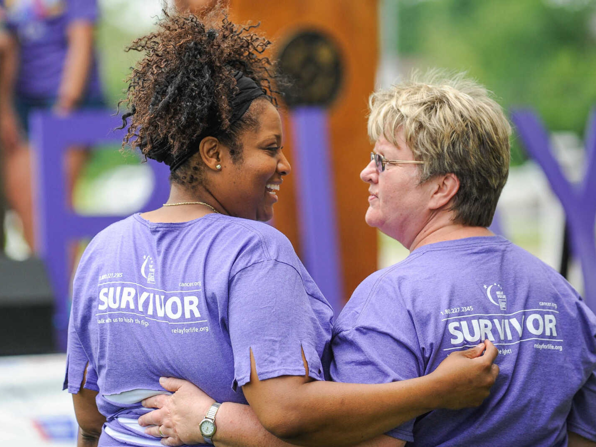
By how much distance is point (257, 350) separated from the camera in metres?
2.86

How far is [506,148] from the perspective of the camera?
3.55 m

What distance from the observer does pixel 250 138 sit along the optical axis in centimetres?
339

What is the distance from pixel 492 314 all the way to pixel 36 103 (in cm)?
1135

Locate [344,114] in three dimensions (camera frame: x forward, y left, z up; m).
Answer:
(13.25, -0.42, 1.01)

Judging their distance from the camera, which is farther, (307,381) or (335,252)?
(335,252)

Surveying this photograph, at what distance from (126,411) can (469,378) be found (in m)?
0.80

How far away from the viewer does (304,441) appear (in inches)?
117

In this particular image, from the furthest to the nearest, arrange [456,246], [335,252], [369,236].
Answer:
[369,236] → [335,252] → [456,246]

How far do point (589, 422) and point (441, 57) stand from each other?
58.1 meters

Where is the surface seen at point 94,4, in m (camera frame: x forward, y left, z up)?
(12.69, 1.80, 1.93)

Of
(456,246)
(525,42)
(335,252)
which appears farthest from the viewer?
(525,42)

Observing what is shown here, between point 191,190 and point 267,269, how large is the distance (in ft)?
1.69

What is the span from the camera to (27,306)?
873cm

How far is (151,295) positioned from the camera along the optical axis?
3.13 m

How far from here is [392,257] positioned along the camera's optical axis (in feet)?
97.0

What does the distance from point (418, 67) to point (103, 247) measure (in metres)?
1.54

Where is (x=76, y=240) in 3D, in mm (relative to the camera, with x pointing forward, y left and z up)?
(9980, 1534, -117)

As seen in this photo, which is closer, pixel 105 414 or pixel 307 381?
pixel 307 381

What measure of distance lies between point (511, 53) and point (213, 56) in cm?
5610

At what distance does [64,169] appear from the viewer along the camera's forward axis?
9.93 metres

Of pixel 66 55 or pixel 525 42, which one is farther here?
pixel 525 42

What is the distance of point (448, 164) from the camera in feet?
11.3
